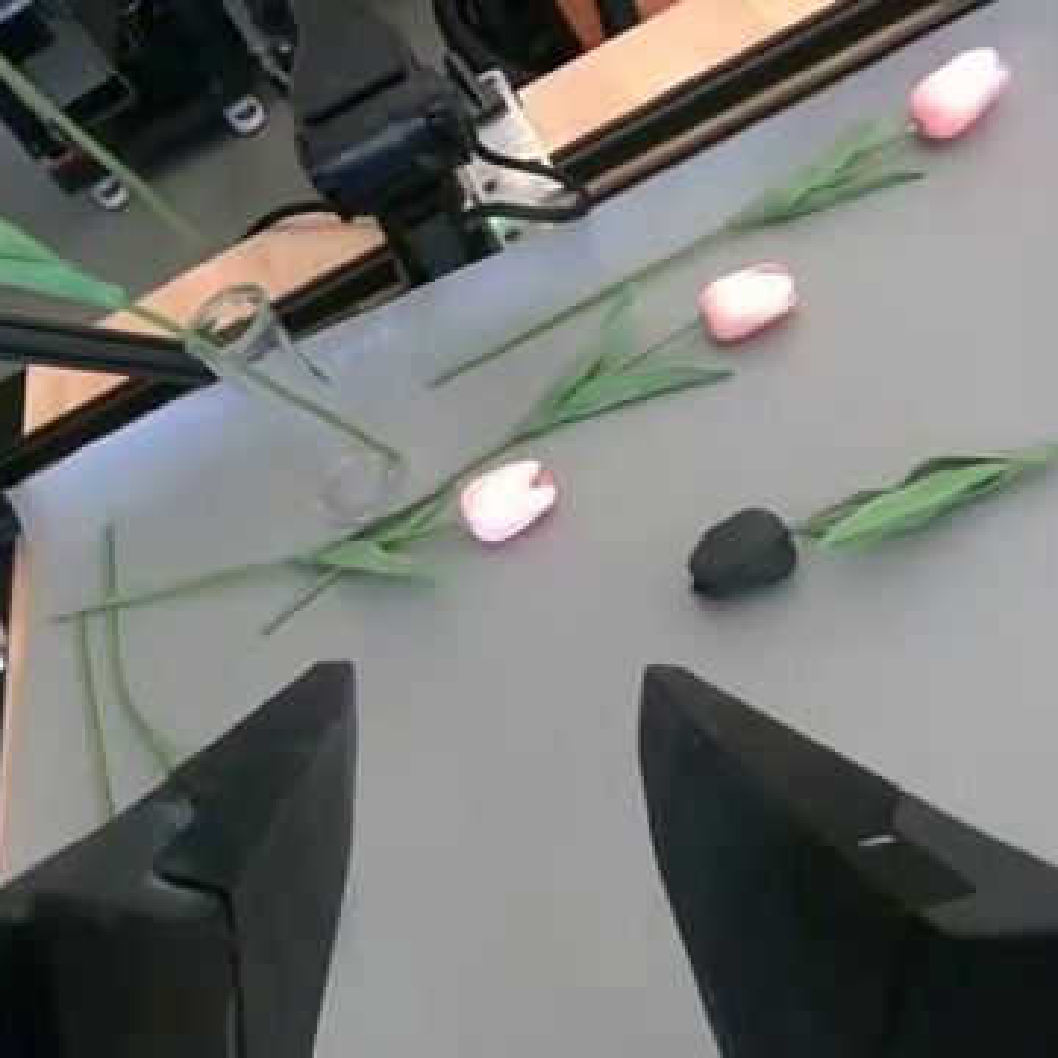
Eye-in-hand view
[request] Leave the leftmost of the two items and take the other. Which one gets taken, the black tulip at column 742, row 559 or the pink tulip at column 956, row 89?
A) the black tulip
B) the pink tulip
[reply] B
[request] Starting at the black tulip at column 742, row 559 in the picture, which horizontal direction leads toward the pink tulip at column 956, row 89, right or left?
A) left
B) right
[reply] B
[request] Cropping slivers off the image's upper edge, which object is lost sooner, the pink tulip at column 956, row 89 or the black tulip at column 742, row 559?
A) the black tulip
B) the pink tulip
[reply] B
